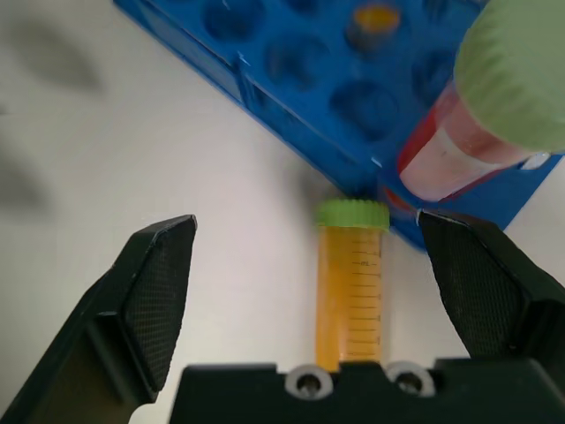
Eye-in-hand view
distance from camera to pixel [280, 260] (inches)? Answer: About 7.1 inches.
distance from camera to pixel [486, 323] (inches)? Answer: About 2.9 inches.
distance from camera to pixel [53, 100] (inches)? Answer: About 8.1 inches.
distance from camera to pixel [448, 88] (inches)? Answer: About 3.7 inches.
